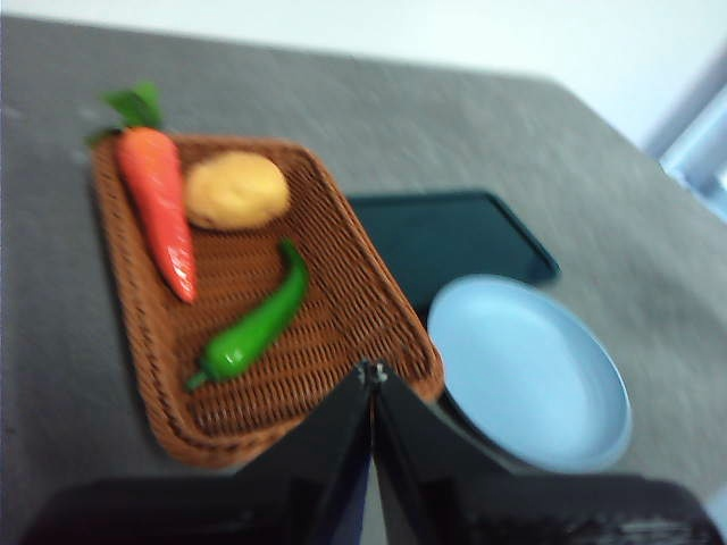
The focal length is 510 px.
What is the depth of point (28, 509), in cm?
28.1
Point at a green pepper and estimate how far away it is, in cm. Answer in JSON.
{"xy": [257, 326], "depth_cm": 36.5}
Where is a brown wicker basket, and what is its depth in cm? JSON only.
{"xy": [364, 283], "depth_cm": 42.2}
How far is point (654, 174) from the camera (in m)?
0.96
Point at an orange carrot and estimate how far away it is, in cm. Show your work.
Position in the image: (160, 203)
Edges: (124, 91), (196, 287)
Apparent size = √((196 - 124)² + (287 - 91)²) = 209 px
Physical size ≈ 16.6 cm
Distance = focal length × physical size / apparent size = 510 × 16.6 / 209 = 40.5 cm
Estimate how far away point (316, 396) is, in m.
0.38
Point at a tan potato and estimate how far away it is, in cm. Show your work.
Position in the image: (235, 189)
Edges: (185, 194), (287, 187)
Apparent size = √((287 - 185)² + (194 - 187)²) = 102 px
Physical size ≈ 8.4 cm
Distance = focal length × physical size / apparent size = 510 × 8.4 / 102 = 42.0 cm
